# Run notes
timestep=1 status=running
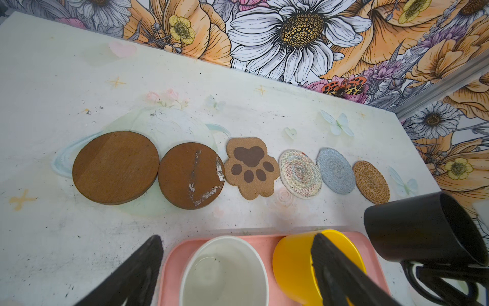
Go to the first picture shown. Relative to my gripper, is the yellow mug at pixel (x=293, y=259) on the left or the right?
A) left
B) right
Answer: B)
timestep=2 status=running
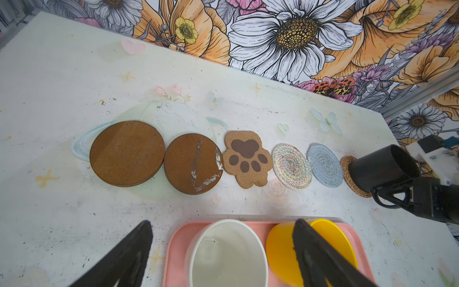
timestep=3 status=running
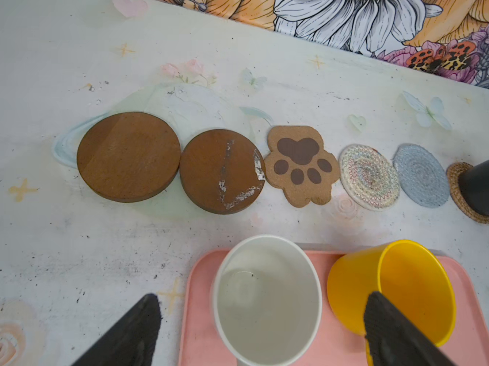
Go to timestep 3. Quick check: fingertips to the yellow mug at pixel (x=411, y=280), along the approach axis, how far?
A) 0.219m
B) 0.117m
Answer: B)
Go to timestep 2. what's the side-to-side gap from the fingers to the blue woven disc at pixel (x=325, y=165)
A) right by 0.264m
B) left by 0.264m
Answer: A)
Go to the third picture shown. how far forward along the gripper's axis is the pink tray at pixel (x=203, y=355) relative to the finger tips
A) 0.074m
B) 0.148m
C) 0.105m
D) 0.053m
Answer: A)
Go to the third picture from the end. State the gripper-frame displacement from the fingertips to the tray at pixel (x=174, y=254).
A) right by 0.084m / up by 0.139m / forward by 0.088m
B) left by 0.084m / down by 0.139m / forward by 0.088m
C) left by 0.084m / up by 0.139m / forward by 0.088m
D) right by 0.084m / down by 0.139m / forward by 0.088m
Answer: B)
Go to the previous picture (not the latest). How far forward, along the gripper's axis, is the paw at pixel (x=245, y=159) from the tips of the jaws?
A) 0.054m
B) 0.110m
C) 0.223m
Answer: C)
